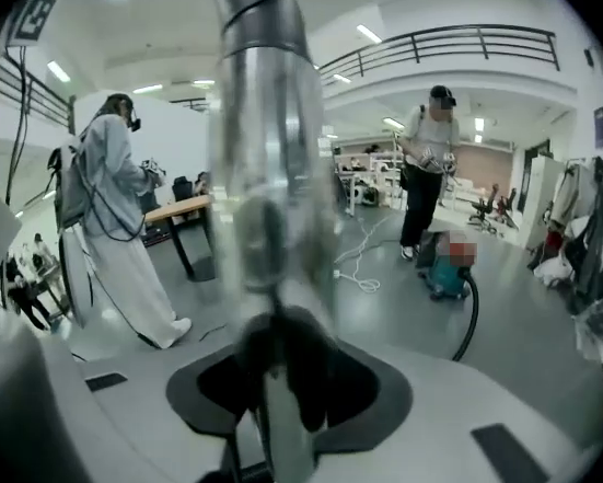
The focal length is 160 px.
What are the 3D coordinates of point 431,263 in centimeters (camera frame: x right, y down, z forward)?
(118.1, 18.3, 128.9)

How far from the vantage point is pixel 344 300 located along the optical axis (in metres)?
1.208

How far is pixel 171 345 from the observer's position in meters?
0.820

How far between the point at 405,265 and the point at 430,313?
0.653 metres

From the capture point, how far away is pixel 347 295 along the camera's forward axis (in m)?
1.263

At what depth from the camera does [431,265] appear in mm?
1288

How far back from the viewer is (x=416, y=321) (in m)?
0.952

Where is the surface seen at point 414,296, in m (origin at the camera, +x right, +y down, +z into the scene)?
(0.917, 0.429, 1.165)

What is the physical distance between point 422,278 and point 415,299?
0.325 m

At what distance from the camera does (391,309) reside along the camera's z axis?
3.550 feet

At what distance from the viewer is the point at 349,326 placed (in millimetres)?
997

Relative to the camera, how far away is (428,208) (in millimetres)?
1400

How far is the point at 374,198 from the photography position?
3.585m

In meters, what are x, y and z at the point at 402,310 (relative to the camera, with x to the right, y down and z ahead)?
(0.743, 0.494, 1.060)
